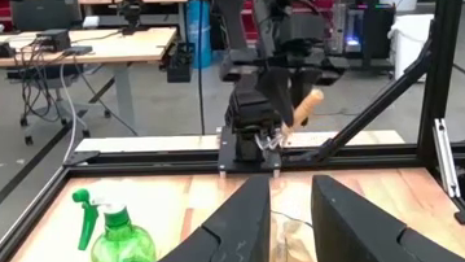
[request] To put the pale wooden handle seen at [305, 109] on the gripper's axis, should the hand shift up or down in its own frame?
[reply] down
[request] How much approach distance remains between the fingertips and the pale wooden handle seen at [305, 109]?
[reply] 43.0 cm
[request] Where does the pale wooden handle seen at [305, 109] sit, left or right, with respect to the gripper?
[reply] right
